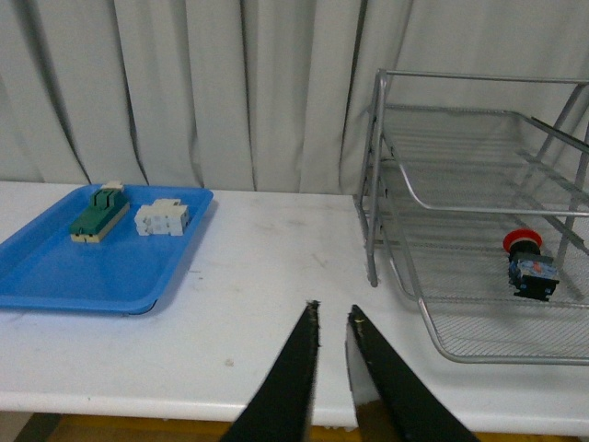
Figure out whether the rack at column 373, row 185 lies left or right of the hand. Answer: Right
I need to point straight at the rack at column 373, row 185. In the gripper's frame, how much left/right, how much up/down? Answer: Right: 4.1 inches, down: 5.5 inches
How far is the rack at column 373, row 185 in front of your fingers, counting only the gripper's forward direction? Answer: 15.8 inches
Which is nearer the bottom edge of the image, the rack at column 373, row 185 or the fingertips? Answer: The fingertips
